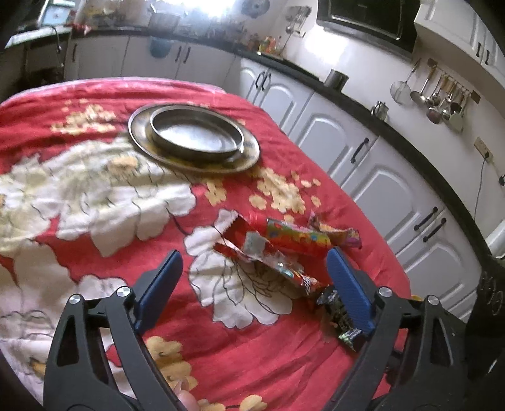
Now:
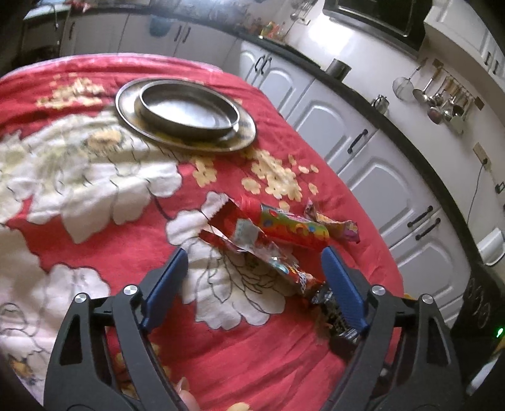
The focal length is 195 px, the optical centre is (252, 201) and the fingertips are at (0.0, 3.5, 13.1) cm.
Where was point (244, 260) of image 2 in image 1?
[254, 268]
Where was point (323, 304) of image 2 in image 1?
[327, 304]
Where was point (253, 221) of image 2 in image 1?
[261, 233]
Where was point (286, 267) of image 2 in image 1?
[291, 272]
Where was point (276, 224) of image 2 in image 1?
[281, 235]
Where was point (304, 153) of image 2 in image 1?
[306, 168]
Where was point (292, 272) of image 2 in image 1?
[296, 276]
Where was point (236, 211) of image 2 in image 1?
[245, 225]
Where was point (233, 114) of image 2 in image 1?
[237, 136]
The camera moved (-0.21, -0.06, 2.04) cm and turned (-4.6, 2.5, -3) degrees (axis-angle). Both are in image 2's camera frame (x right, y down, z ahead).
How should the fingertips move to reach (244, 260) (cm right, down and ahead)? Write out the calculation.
In image 1: (254, 268)
Lens distortion: small
With the camera's turn undone = (254, 268) rotated by (4.6, -2.5, 3) degrees = (243, 251)
Disparity in y = 251 - 260 = -9 px, too small to triangulate
Depth ≈ 14.0 cm
Right of the camera ≈ -0.6 cm
Down from the camera ≈ 4.4 cm
Offset = (right, down, depth) - fingertips = (-0.6, 4.4, 14.0) - (0.0, 3.5, 13.1) = (-0.6, 0.9, 0.9) cm
Between the fingers? maybe
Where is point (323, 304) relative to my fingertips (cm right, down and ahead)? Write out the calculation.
In image 1: (327, 304)
Lens distortion: too large to triangulate
Depth ≈ 12.8 cm
Right of the camera ≈ 5.5 cm
Down from the camera ≈ 8.0 cm
Offset = (right, down, depth) - fingertips = (5.5, 8.0, 12.8) - (0.0, 3.5, 13.1) = (5.5, 4.5, -0.3) cm
Between the fingers? no
